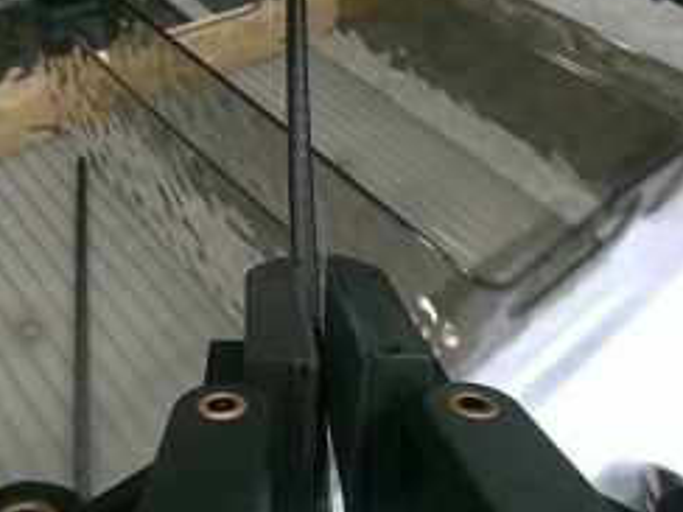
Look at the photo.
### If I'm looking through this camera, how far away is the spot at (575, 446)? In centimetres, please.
26.0 cm or so.

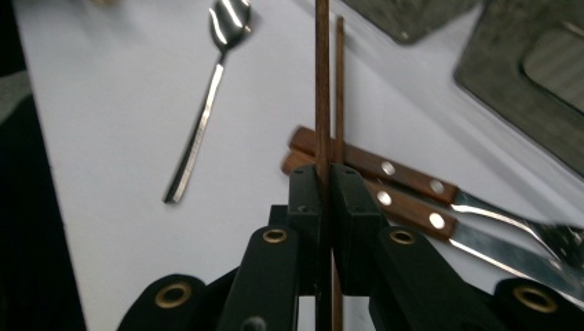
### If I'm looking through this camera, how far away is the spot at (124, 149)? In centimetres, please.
21.2 cm or so.

